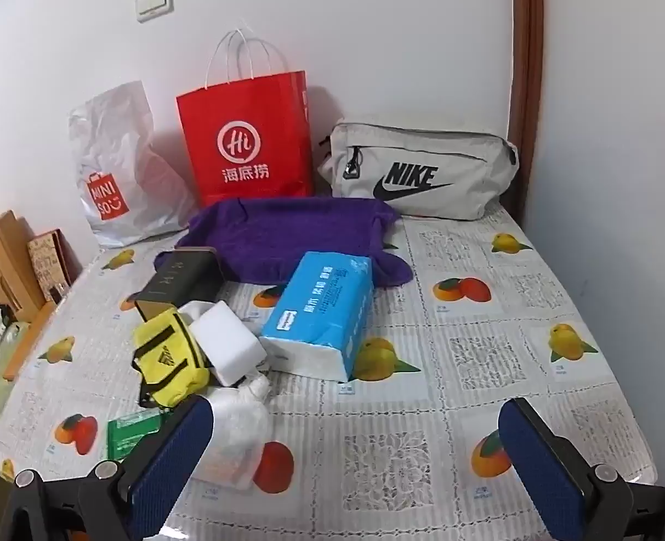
Please report the distance between the lens and the spot at pixel x=155, y=327. (in inches)

About 13.5 inches.

Can you tell how far the spot at pixel x=602, y=214 is from the camera, in inches?

18.0 inches or so.

farther from camera: the spot at pixel x=596, y=400 or the spot at pixel x=155, y=251?

The spot at pixel x=155, y=251 lies farther out.

Need to know if the spot at pixel x=246, y=87 is further from the camera than the spot at pixel x=309, y=110. (yes/no)

No.

